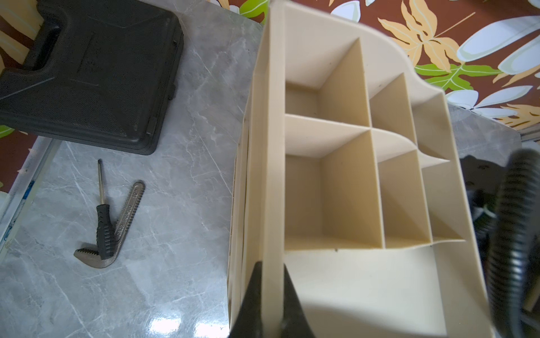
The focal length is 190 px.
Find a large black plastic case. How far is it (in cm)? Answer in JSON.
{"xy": [90, 90], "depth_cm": 26.8}
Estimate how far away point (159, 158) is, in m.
0.33
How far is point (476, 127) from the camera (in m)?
0.55
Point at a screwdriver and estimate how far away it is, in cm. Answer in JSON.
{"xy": [105, 229], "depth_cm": 27.5}
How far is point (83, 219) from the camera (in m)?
0.29
